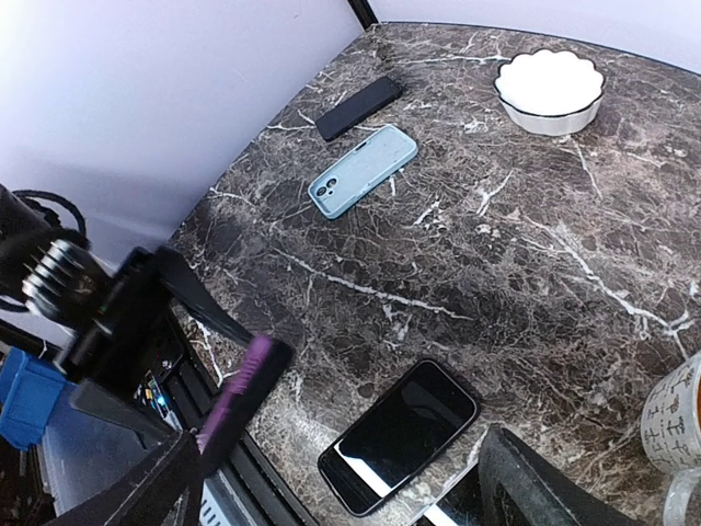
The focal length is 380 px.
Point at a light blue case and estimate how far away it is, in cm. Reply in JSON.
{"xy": [388, 148], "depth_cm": 48.5}
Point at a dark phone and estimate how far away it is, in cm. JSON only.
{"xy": [414, 421], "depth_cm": 29.9}
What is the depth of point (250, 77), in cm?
66.4
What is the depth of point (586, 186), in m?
0.329
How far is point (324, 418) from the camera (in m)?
0.351
